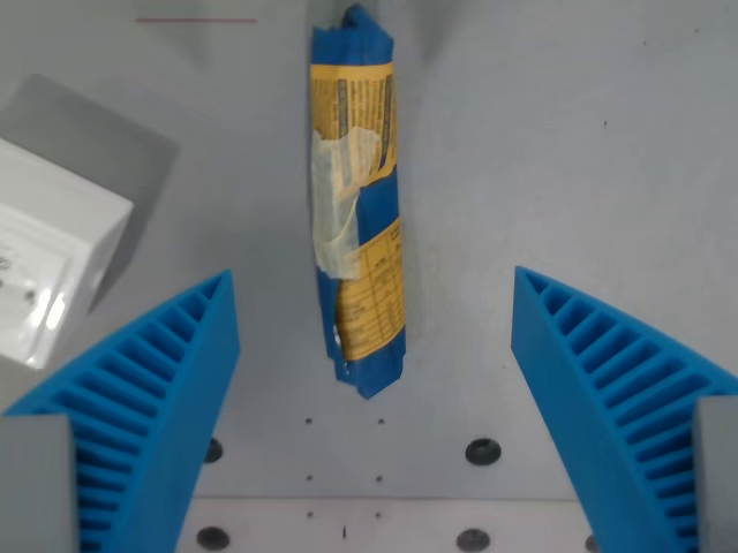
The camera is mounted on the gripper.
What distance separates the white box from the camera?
I'd estimate 25.3cm.

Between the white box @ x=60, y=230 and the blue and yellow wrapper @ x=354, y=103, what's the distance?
It's about 11.5cm.

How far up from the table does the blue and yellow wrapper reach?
It's 3.7cm tall.

